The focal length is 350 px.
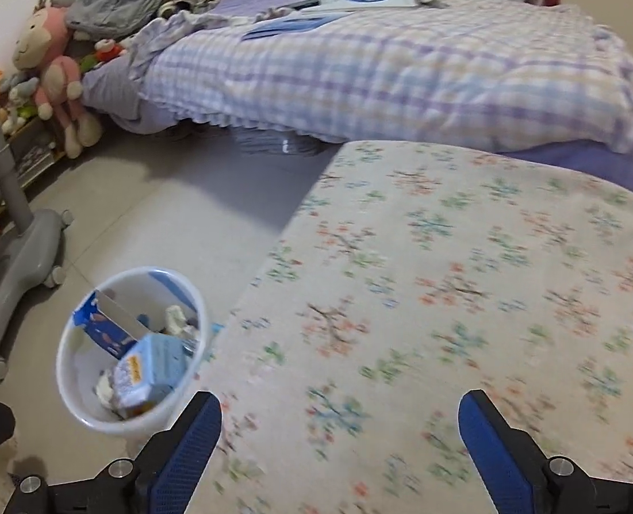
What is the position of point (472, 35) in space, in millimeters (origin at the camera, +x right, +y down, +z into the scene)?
(240, -369, 454)

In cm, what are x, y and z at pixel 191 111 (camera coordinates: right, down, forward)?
(-33.2, -39.0, 84.5)

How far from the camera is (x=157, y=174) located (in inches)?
43.17

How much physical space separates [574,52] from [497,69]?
0.472ft

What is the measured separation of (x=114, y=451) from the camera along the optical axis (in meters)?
0.509

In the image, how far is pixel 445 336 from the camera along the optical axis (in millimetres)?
253

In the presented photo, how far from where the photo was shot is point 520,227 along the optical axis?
0.318m

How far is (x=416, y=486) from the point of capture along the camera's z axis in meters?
0.183

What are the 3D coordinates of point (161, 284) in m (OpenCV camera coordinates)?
(-0.174, 0.027, 0.371)

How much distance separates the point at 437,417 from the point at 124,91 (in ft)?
4.098

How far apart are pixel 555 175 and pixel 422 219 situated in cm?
18.1

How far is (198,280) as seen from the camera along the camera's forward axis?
756 millimetres

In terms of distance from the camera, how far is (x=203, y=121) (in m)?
0.825

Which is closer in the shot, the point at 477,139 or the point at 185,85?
the point at 477,139

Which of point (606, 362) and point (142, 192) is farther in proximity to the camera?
point (142, 192)

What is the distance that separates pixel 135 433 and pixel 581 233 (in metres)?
0.475

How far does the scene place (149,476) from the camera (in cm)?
6.4

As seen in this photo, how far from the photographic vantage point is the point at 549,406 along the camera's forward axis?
20.0cm

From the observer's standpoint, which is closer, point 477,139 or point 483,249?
point 483,249

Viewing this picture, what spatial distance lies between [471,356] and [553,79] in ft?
1.197

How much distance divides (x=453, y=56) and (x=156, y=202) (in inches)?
34.54

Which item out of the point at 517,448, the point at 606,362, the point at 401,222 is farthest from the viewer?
the point at 401,222

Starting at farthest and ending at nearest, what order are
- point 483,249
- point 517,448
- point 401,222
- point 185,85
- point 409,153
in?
point 185,85
point 409,153
point 401,222
point 483,249
point 517,448
